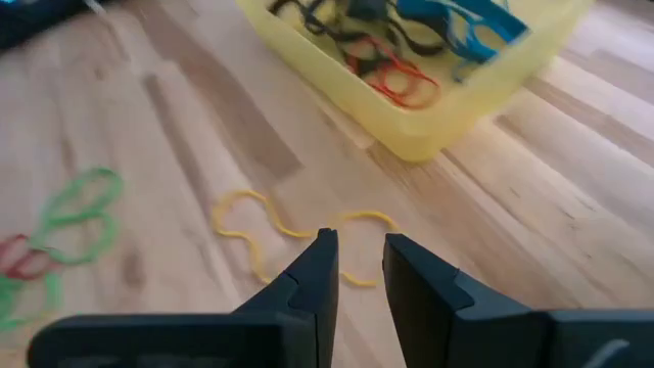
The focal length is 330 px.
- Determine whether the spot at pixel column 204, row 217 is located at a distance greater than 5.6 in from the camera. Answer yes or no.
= yes
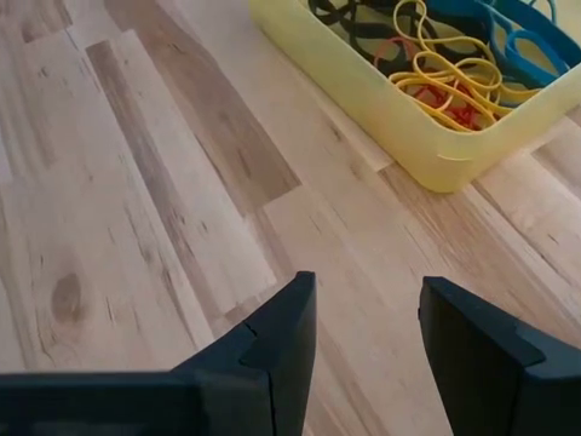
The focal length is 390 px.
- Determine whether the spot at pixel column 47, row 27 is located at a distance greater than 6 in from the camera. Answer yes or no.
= yes
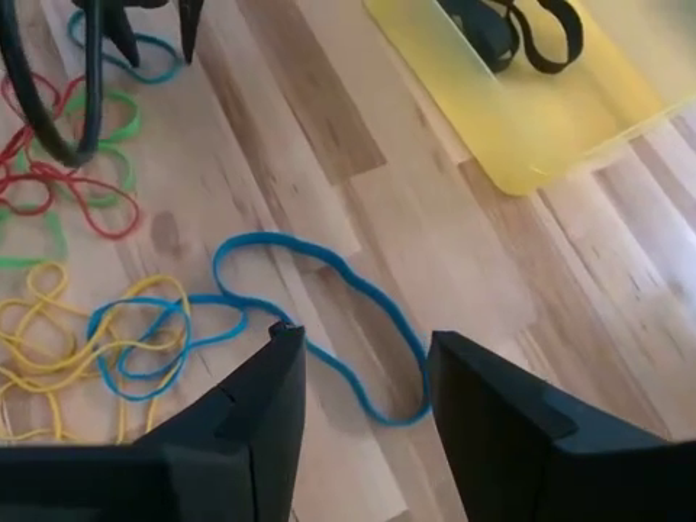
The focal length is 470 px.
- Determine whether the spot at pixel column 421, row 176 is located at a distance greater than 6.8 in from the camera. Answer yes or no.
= yes
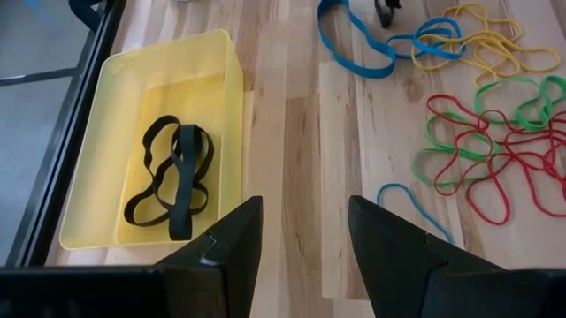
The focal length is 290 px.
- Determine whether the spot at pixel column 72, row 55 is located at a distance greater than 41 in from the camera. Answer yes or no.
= yes
